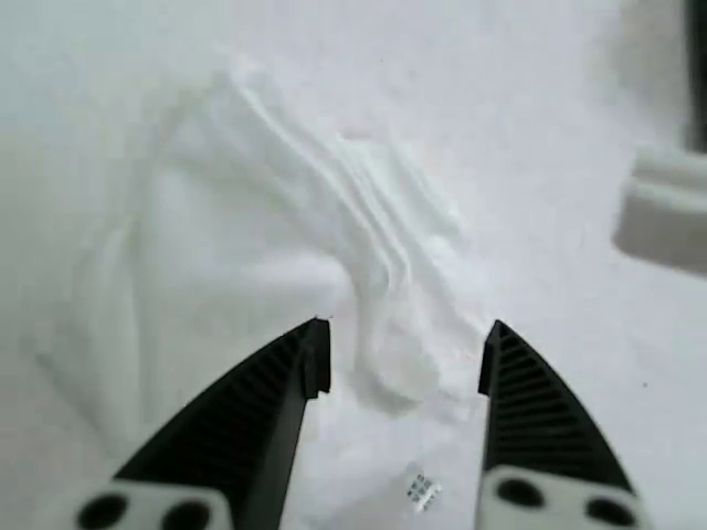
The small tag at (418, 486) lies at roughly 22.6 centimetres from the camera.
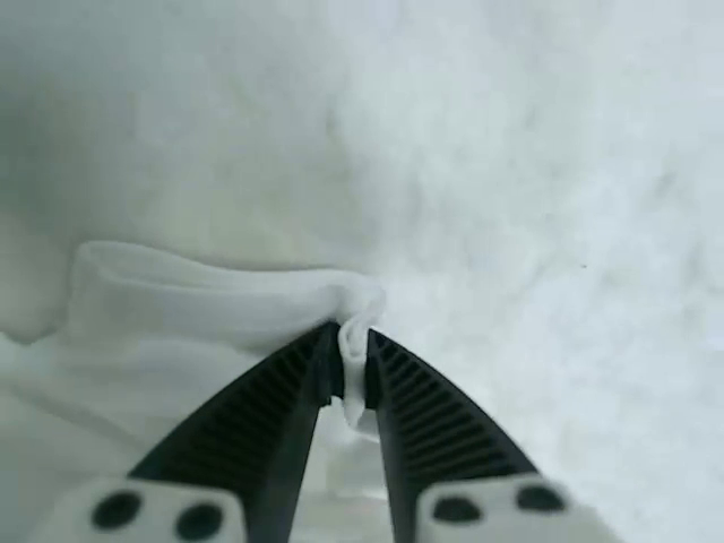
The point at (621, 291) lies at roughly 11.8 centimetres from the camera.
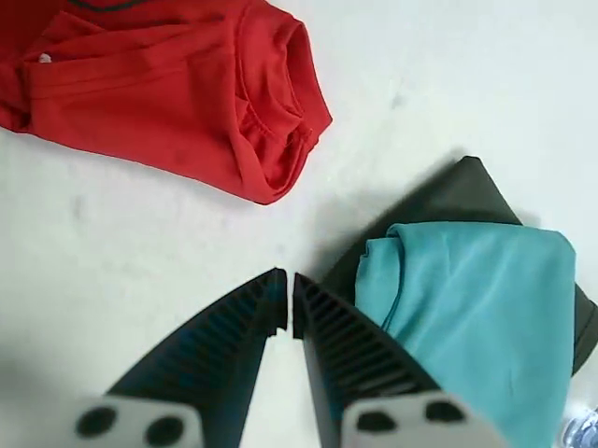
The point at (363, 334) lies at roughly 10.3 centimetres from the camera.
